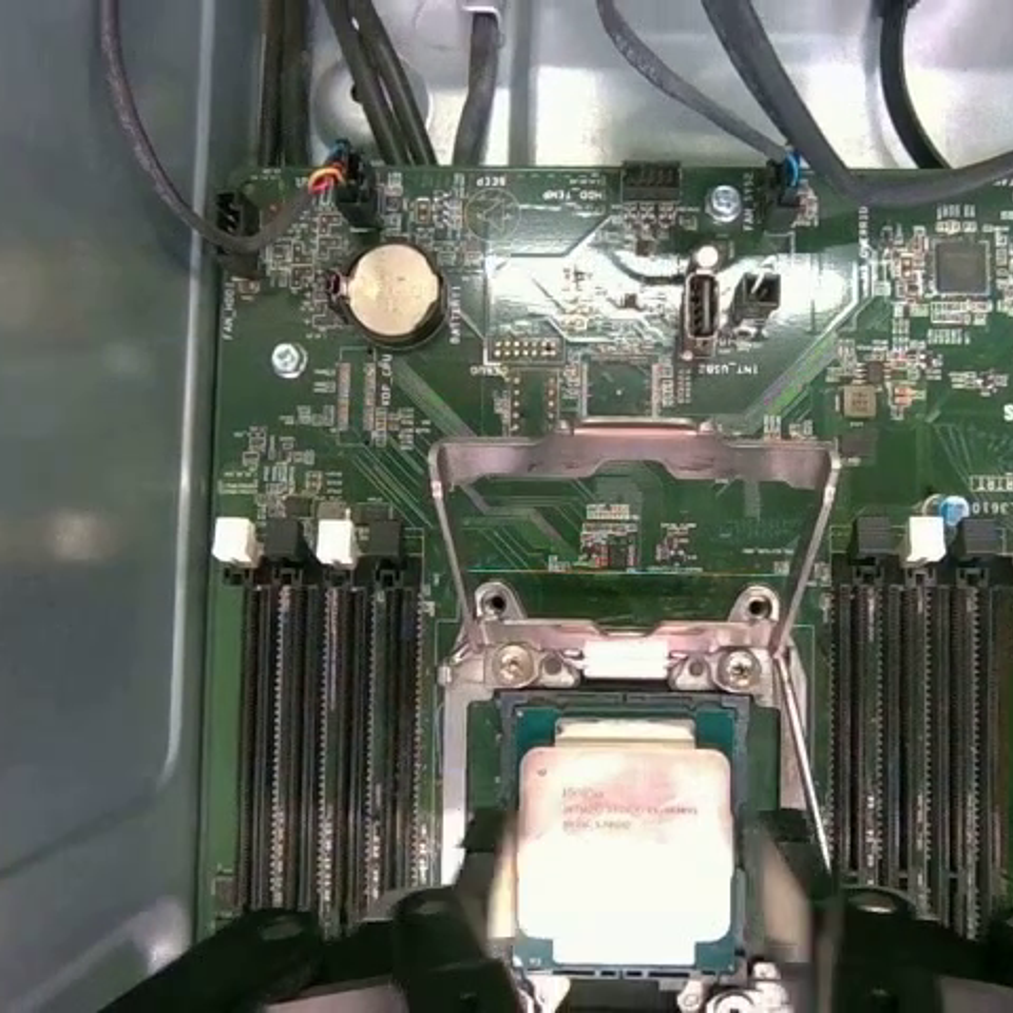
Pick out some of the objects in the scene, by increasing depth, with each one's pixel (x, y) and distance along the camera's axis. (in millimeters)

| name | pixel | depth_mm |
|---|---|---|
| metal screw | [870, 902] | 110 |
| black cable | [110, 41] | 144 |
| metal screw | [739, 670] | 173 |
| black RAM slot | [914, 638] | 174 |
| black RAM slot | [843, 748] | 174 |
| metal screw | [513, 665] | 174 |
| metal screw | [724, 205] | 181 |
| metal screw | [288, 359] | 182 |
| black cable | [904, 119] | 187 |
| black cable | [383, 123] | 195 |
| black cable | [397, 87] | 195 |
| black cable | [269, 98] | 200 |
| black cable | [484, 55] | 200 |
| black cable | [296, 34] | 201 |

